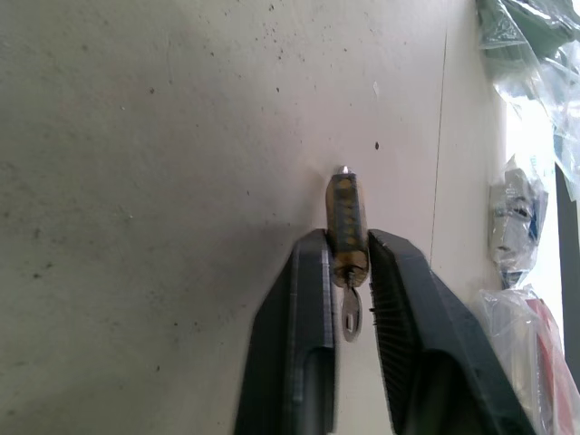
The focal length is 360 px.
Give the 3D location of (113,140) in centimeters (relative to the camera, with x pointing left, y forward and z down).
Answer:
(3.3, 6.8, -1.5)

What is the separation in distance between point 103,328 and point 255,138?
0.201 feet

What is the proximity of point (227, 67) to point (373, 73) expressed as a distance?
0.09 metres

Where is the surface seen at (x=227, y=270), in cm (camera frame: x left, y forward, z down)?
(1.5, 9.1, 1.4)

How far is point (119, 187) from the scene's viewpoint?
71 mm

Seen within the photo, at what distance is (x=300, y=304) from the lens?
0.213ft

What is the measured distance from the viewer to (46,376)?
0.200 feet

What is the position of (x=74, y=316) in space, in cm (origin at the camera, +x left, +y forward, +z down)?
(3.9, 6.4, 1.8)

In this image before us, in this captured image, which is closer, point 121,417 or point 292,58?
point 121,417

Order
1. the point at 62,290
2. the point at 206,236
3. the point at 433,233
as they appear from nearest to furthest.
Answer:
the point at 62,290, the point at 206,236, the point at 433,233

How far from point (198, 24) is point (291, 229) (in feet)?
0.20

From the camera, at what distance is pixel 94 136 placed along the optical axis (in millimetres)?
65

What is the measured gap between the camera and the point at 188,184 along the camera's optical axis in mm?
82

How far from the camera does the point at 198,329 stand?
8.4 cm

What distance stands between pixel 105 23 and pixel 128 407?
7.6 cm

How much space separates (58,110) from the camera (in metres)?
0.06

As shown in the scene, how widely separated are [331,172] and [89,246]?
0.285 feet

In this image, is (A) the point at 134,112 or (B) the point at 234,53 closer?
(A) the point at 134,112

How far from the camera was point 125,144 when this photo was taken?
0.07m

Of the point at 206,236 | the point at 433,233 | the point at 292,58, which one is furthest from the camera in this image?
the point at 433,233

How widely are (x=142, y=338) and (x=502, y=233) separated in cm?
35.6

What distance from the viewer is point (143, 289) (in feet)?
0.24

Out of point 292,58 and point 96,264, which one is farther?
point 292,58
